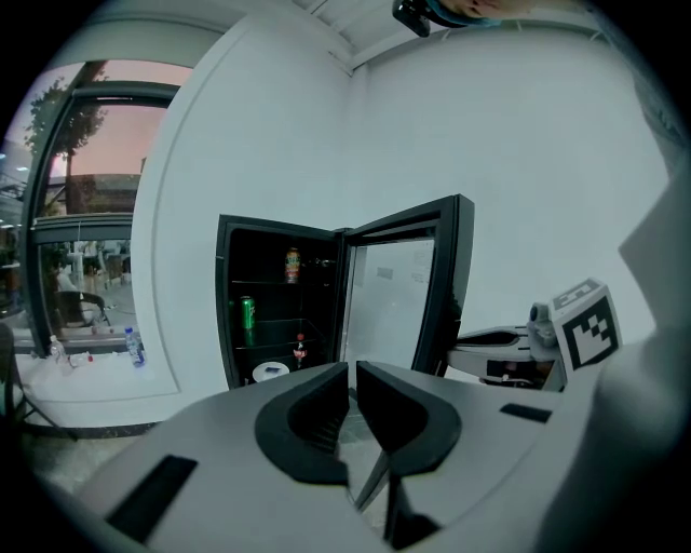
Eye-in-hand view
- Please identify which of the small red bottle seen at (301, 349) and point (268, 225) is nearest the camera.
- Point (268, 225) is closer.
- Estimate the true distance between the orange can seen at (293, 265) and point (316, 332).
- Approximately 28.5 cm.
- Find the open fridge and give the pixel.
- (275, 314)
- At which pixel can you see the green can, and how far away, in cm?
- (247, 314), 53.9 cm
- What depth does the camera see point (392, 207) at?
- The camera is 77.9 cm from point (392, 207).
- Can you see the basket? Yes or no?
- No
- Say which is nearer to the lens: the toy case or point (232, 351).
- I'd need a view that shows the toy case, and this one doesn't.
